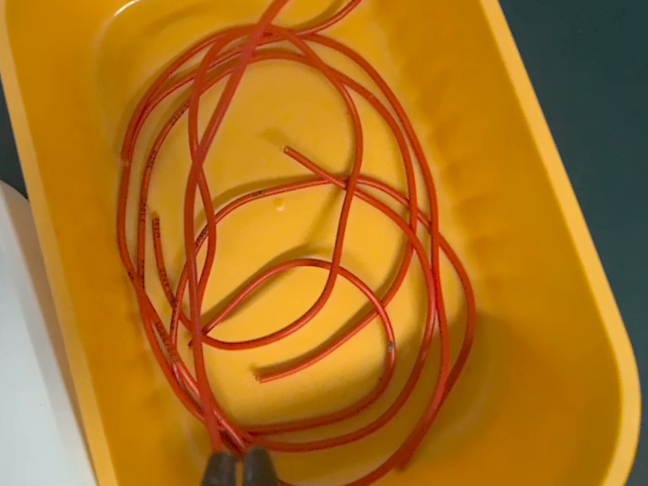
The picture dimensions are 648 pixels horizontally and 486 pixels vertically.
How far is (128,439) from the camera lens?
0.537 feet

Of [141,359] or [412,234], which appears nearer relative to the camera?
[141,359]

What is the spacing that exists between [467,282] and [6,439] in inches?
8.05

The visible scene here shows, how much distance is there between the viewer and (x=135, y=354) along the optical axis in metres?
0.191

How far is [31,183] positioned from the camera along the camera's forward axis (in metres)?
0.149

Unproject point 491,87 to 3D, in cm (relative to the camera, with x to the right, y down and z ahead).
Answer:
(5.5, -5.0, 18.0)

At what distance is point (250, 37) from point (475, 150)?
0.345ft

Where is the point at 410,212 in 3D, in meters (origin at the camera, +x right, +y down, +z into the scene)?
(0.035, -0.013, 0.225)

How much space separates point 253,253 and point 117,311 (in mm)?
62

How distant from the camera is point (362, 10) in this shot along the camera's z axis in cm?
22.8

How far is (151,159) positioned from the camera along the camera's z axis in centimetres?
21.1

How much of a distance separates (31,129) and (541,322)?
7.33 inches

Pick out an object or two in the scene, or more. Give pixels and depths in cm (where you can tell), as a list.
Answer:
- yellow tub (556,349): 19.1 cm
- orange-yellow tub (534,201): 17.9 cm
- red cables (253,37)

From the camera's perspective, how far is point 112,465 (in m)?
0.149

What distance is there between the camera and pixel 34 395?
20.2 cm

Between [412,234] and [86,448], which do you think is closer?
[86,448]

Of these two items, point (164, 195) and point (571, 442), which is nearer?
point (571, 442)

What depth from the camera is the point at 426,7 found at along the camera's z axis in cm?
19.6
